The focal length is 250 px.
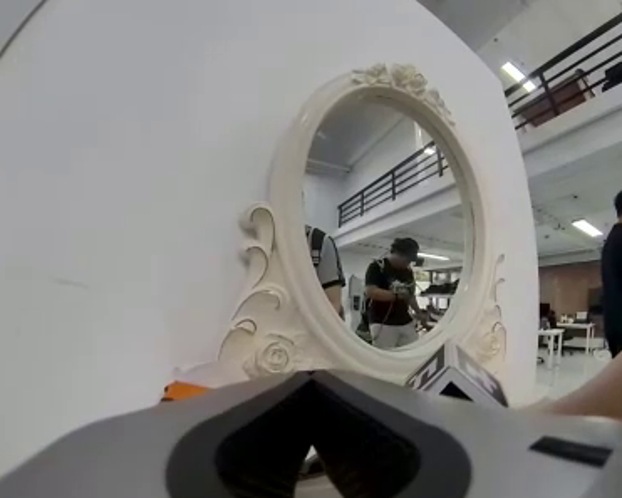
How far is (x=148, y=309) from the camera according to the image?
0.324 m

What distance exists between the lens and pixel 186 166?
368 mm

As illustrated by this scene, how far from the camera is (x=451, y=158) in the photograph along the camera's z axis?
0.587 metres

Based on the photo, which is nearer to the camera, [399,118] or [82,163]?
[82,163]

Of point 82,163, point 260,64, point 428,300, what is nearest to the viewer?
point 82,163

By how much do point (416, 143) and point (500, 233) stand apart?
1.087ft

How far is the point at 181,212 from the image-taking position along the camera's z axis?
357mm

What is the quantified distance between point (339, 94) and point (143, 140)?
0.372 meters

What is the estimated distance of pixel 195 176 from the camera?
37.0cm

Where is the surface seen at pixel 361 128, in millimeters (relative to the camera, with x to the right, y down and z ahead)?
(111, -263, 515)

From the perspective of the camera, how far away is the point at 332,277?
0.447m

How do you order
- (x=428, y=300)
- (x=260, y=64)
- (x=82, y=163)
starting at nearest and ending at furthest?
1. (x=82, y=163)
2. (x=260, y=64)
3. (x=428, y=300)

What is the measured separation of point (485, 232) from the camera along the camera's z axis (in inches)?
21.58

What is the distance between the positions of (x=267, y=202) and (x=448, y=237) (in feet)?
1.429

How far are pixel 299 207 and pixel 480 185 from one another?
482 millimetres

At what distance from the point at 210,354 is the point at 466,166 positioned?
0.694 meters

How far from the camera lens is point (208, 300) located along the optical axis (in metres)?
0.352

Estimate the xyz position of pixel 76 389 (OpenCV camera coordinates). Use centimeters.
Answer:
(-36.1, 22.0, 26.7)

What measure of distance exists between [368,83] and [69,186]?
605mm

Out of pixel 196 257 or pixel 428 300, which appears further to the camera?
pixel 428 300

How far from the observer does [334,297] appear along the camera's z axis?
441 millimetres

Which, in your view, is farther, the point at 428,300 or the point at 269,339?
the point at 428,300

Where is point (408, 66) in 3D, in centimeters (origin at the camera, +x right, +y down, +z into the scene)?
(24.4, -45.0, 52.5)
